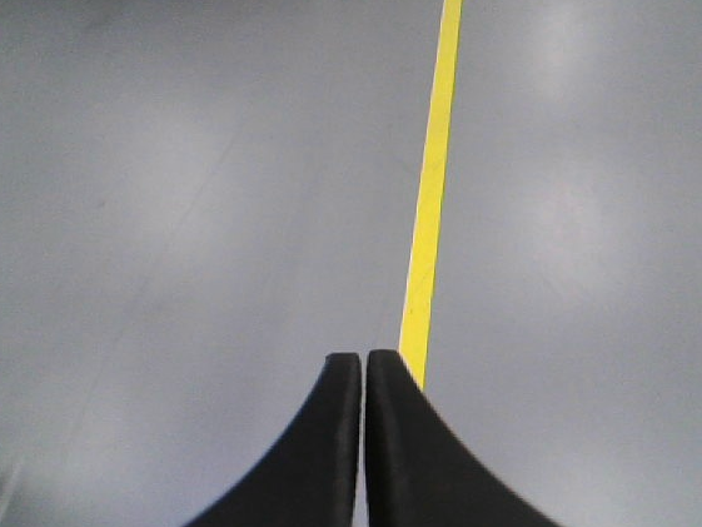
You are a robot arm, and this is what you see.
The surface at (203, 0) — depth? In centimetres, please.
197.1 cm
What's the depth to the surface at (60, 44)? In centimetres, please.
186.9 cm
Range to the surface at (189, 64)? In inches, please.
69.8 in
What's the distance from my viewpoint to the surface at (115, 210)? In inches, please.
57.3 in
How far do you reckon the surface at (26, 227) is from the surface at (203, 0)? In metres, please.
0.964 m
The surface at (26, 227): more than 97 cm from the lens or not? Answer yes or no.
yes
